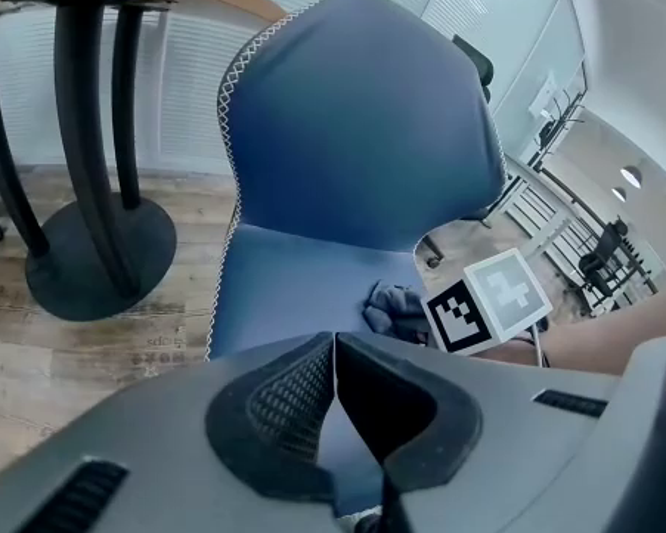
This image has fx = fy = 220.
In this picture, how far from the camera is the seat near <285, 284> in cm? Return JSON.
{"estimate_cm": 31.5}
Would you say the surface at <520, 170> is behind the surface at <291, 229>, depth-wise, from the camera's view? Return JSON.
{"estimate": true}
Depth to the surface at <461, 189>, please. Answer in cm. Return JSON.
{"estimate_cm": 33.8}
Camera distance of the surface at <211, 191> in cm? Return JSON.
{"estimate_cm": 92.2}
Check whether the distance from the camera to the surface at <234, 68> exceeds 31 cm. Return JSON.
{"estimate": false}
